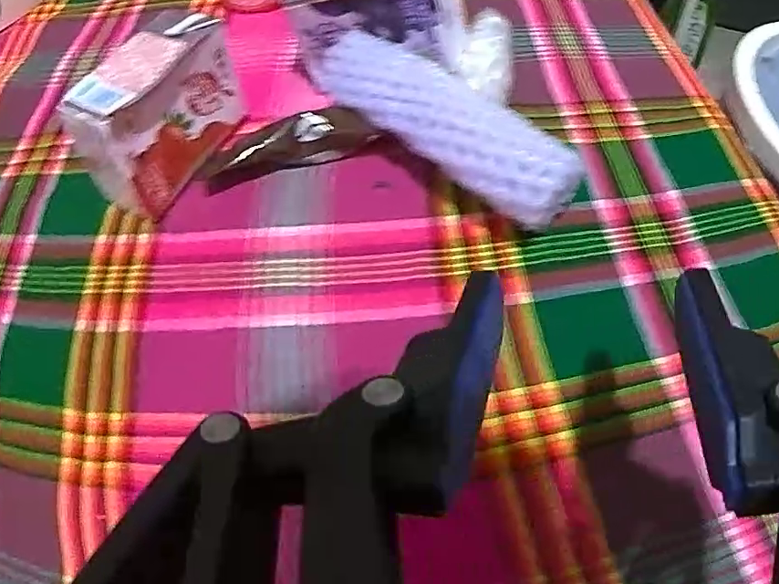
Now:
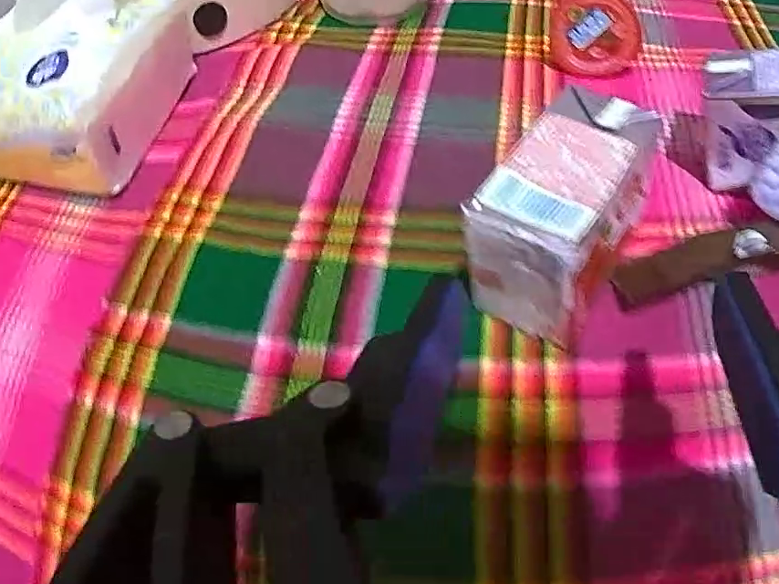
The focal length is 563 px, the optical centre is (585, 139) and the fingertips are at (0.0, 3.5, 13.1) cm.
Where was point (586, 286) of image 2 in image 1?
[161, 167]
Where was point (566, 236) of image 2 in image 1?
[103, 114]
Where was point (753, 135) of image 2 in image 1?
[330, 33]
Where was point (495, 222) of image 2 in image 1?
[71, 111]
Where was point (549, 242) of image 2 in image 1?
[96, 120]
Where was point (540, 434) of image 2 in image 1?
[121, 292]
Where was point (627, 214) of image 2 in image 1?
[206, 109]
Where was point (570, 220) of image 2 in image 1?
[112, 103]
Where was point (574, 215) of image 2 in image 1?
[116, 99]
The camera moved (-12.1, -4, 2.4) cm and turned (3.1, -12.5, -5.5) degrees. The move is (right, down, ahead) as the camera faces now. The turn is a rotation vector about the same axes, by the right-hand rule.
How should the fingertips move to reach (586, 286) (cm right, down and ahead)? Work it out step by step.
Match in image 1: (161, 167)
Lens distortion: too large to triangulate
Depth by eye ≈ 17.1 cm
Right of the camera = (x - centre x) × depth / focal length = (586 - 585) × 17.1 / 563 = 0.0 cm
Down from the camera = (y - centre y) × depth / focal length = (286 - 139) × 17.1 / 563 = 4.5 cm
Offset = (right, down, depth) - fingertips = (0.0, 4.5, 17.1) - (0.0, 3.5, 13.1) = (0.0, 1.0, 4.0) cm
Would closing now pinch that exact spot? no
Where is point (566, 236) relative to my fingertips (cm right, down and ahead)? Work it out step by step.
Match in image 1: (103, 114)
Lens distortion: too large to triangulate
Depth by eye ≈ 14.6 cm
Right of the camera = (x - centre x) × depth / focal length = (566 - 585) × 14.6 / 563 = -0.5 cm
Down from the camera = (y - centre y) × depth / focal length = (236 - 139) × 14.6 / 563 = 2.5 cm
Offset = (right, down, depth) - fingertips = (-0.5, 2.5, 14.6) - (0.0, 3.5, 13.1) = (-0.5, -1.0, 1.5) cm
Would closing now pinch that exact spot? no
